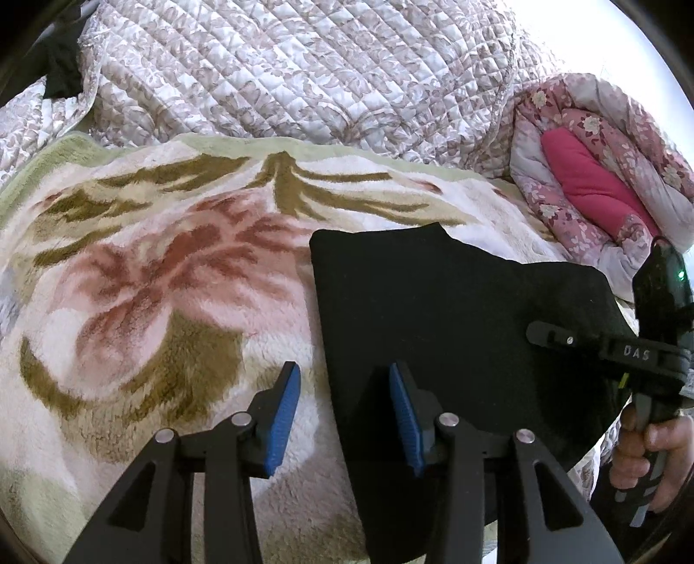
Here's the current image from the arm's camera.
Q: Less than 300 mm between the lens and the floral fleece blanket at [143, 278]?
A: yes
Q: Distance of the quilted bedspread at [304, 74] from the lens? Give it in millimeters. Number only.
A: 303
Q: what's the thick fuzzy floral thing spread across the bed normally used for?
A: Keeping warm in bed.
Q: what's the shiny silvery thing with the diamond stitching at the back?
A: It's a quilted cover or bedspread.
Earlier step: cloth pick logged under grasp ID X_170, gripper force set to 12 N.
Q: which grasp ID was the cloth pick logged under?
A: X_170
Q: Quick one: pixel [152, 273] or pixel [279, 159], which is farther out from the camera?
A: pixel [279, 159]
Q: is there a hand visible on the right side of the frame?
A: Yes, holding a black device.
